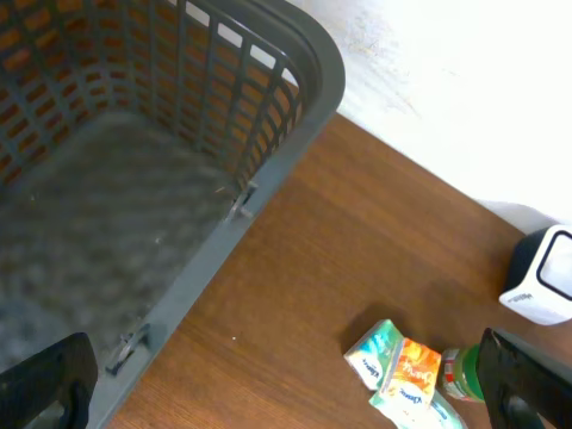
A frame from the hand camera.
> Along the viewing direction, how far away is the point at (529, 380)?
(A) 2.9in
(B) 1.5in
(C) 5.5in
(A)
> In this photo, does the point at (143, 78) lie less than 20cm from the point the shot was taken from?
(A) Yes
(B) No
(B)
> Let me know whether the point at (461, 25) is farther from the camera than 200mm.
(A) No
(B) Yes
(B)
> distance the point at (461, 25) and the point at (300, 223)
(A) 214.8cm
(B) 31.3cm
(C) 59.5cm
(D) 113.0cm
(B)
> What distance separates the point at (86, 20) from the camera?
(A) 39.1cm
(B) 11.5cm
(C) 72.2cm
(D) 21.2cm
(A)
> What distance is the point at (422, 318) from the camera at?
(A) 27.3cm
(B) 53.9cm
(B)
